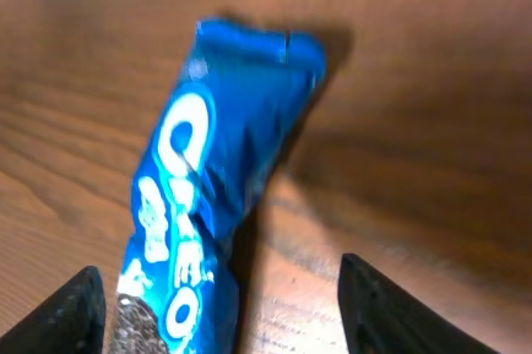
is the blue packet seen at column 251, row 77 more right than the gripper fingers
Yes.
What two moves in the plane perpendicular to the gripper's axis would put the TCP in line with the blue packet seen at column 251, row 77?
Right by 1.4 cm, then up by 3.7 cm.
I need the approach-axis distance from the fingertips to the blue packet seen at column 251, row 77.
6.2 cm.
